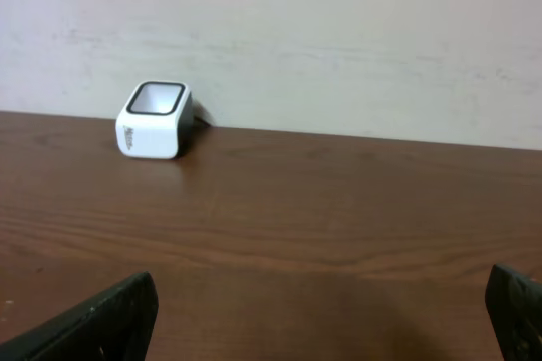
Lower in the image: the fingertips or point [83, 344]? Point [83, 344] is lower in the image.
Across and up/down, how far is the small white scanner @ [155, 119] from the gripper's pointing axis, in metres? The gripper should go 0.228 metres left and 0.041 metres down.
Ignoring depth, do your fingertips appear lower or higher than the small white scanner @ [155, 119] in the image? The fingertips are lower in the image.
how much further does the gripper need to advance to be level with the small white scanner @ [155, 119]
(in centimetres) 37.4 centimetres.
